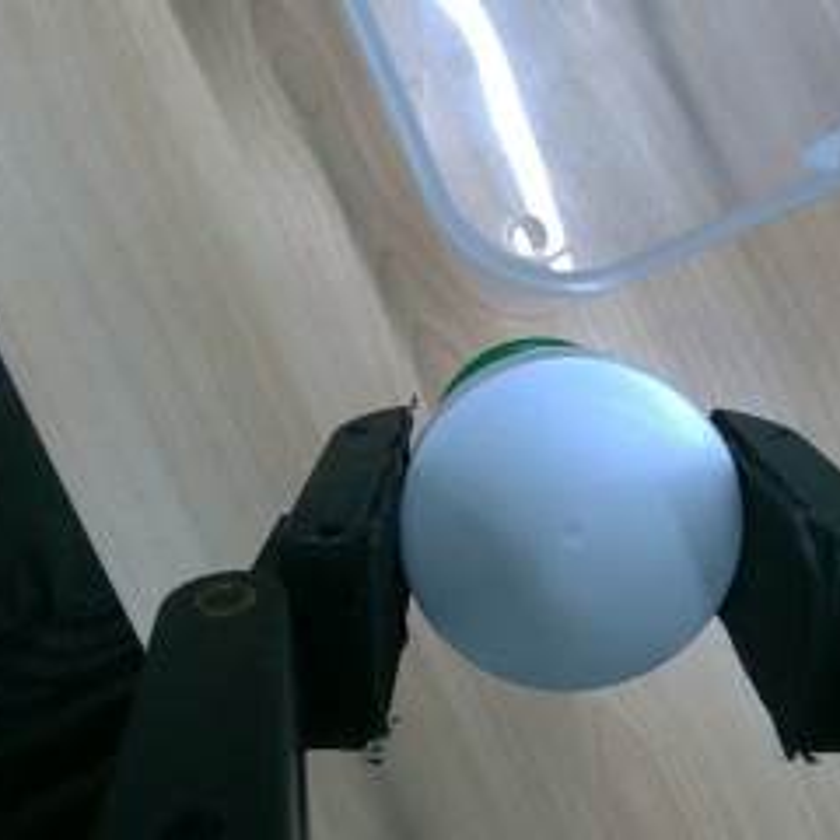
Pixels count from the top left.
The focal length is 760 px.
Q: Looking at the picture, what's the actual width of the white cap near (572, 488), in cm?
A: 3.7 cm.
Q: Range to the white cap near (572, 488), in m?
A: 0.082 m.
